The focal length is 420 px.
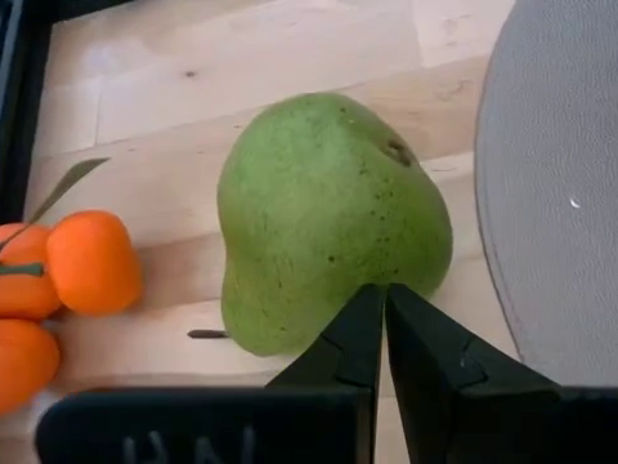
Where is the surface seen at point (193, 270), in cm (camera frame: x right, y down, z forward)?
(-5.3, 1.8, 19.8)

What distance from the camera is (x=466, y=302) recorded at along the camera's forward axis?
0.533 ft

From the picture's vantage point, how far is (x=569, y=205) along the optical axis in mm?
165

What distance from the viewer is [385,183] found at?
0.117 metres

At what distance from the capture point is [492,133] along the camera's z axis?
184 mm

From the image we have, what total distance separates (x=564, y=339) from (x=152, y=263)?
7.13 inches

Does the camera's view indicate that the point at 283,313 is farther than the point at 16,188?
No

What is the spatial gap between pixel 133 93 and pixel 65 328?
133 millimetres

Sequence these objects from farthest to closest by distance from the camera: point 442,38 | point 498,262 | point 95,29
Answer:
1. point 95,29
2. point 442,38
3. point 498,262

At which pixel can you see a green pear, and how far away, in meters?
(330, 212), 0.116 meters

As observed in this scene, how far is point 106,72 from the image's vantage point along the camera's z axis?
0.259 metres

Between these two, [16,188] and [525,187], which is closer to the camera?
[525,187]

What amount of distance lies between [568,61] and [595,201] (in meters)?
0.072

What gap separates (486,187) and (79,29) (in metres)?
0.270

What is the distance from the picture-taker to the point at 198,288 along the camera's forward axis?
7.67 inches

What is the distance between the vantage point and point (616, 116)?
0.570 ft

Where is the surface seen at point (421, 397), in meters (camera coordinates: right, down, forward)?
(0.019, 0.028, 0.069)

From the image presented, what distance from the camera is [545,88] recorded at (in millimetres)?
186
